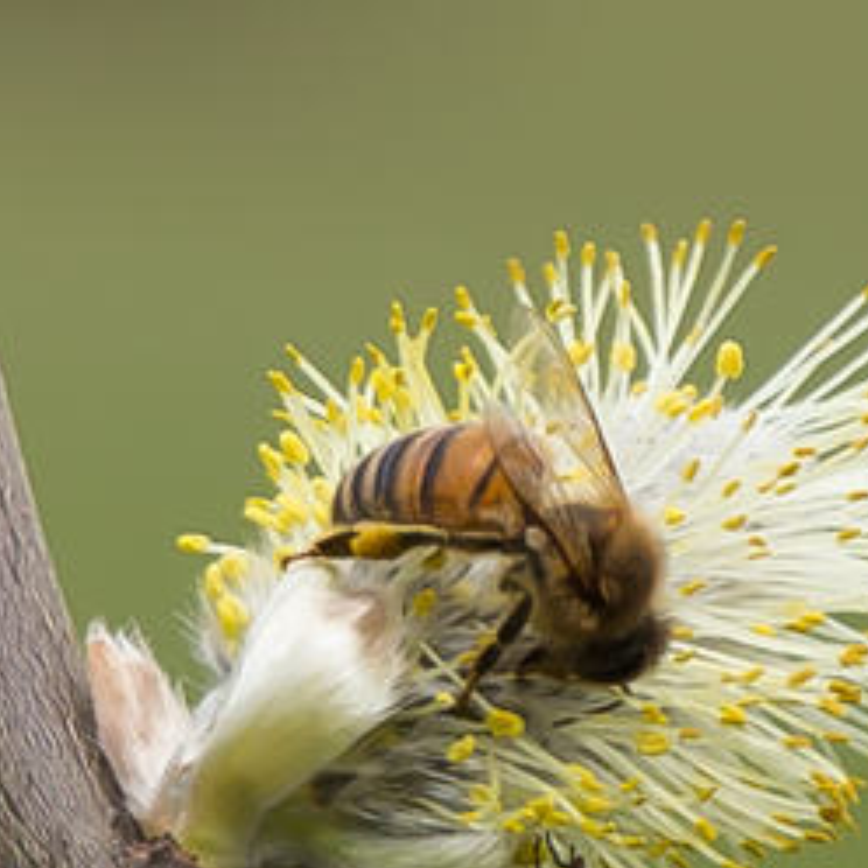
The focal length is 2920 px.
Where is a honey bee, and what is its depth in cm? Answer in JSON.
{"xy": [519, 519], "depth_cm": 9.6}
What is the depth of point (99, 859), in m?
0.092
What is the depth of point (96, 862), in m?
0.092
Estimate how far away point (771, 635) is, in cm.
10.1
